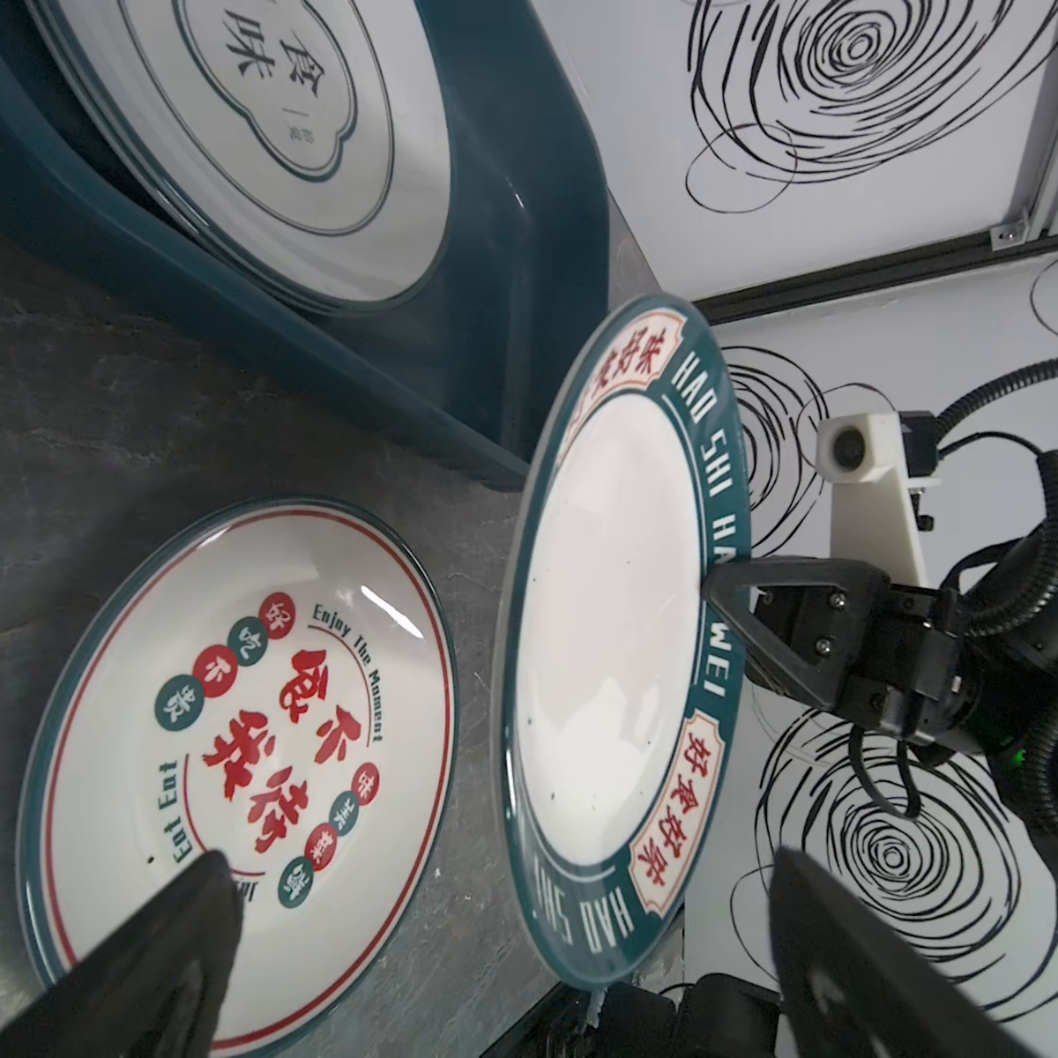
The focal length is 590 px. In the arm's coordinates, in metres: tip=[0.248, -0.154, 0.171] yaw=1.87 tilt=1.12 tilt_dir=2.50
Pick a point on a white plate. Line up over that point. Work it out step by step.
White plate: pixel (287, 120)
Where the gripper would land: (57, 758)
Error right in the image ≈ 0.068 m
Error up in the image ≈ 0.227 m
Image right, in the arm's axes = (cos(yaw), sin(yaw)) = (cos(1.87), sin(1.87)) = (-0.295, 0.956)
Image up, in the arm's axes = (-sin(yaw), cos(yaw)) = (-0.956, -0.295)
Move = error right * image right + error up * image up = 0.068 * (-0.295, 0.956) + 0.227 * (-0.956, -0.295) = (-0.237, -0.002) m
New position = tip + move = (0.248, -0.154) + (-0.237, -0.002) = (0.011, -0.156) m
Length of the move = sqrt((-0.237)^2 + (-0.002)^2) = 0.237 m
Lined up before the move (within 0.02 m)? 0.237 >= 0.02, so no
